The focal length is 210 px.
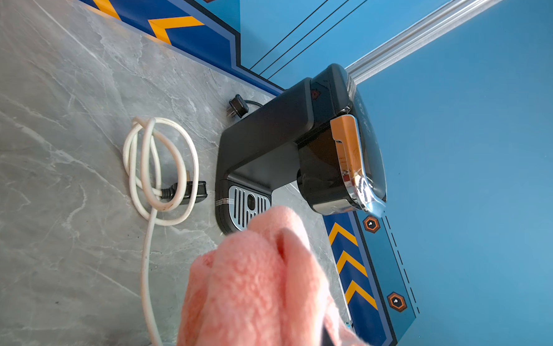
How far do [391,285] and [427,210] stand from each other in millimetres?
216

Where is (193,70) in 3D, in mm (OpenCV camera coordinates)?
(-158, -182, 391)

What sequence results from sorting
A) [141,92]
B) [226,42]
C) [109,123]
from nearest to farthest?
[109,123]
[141,92]
[226,42]

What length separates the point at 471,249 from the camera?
501 millimetres

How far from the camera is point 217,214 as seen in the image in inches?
13.10

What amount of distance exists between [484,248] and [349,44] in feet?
1.807

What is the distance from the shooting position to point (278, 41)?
18.35 inches

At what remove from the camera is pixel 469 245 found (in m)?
0.503

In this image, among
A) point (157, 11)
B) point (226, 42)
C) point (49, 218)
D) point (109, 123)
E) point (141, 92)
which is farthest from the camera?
point (226, 42)

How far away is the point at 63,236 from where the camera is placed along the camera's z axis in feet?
0.644

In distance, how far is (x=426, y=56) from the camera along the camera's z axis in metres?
0.548

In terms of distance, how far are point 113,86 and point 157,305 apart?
26.2cm

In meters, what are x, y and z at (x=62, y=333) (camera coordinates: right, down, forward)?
(-0.184, 0.130, 0.180)

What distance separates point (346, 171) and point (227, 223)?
0.646 ft

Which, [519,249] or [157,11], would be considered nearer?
[157,11]

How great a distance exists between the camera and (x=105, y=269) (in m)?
0.213

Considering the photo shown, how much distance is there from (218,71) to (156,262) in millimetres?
382

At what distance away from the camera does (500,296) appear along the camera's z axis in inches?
18.70

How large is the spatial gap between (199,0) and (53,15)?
0.192m

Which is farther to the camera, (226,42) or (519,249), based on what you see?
(519,249)

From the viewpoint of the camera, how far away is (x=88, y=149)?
0.230 m

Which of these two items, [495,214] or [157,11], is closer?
[157,11]

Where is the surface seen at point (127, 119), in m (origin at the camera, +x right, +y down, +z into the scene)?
(-0.198, -0.066, 0.272)
